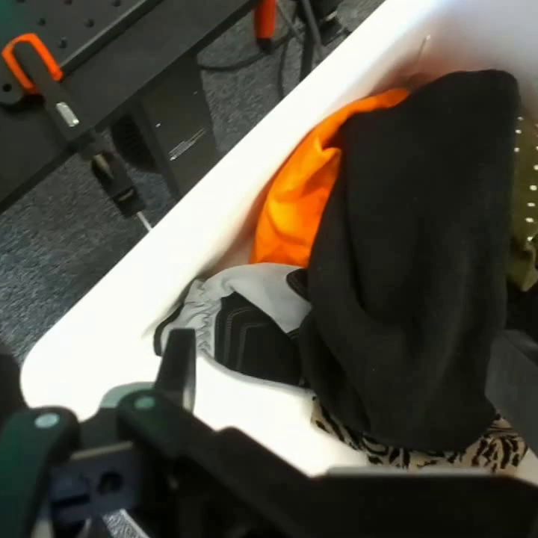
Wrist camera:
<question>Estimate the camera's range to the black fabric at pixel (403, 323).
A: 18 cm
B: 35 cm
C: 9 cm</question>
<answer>B: 35 cm</answer>
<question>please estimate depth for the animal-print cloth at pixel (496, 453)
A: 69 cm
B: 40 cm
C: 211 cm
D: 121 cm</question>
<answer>B: 40 cm</answer>
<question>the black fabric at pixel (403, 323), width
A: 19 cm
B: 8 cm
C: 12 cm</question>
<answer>C: 12 cm</answer>
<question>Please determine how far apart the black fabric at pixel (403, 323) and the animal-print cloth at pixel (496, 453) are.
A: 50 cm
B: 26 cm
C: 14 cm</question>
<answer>C: 14 cm</answer>
